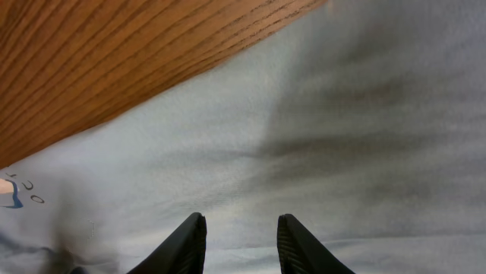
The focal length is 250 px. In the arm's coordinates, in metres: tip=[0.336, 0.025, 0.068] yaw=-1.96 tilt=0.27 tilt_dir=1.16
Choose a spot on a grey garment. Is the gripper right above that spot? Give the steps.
Grey garment: pixel (326, 132)
Going straight down, the gripper lands at: (272, 143)
Gap right in the image ≈ 0.033 m
Gap up in the image ≈ 0.012 m
Image right, in the arm's axes = (cos(yaw), sin(yaw)) = (cos(-1.96), sin(-1.96)) = (-0.379, -0.925)
Image up, in the arm's axes = (-sin(yaw), cos(yaw)) = (0.925, -0.379)
Move = gap right × image right + gap up × image up = 0.033 × (-0.379, -0.925) + 0.012 × (0.925, -0.379) = (-0.001, -0.035) m
Goal = tip + move = (0.336, 0.025) + (-0.001, -0.035) = (0.335, -0.010) m
Length of the move = √((-0.001)² + (-0.035)²) = 0.035 m
Lined up (within 0.02 m)? 0.035 ≥ 0.02, so no
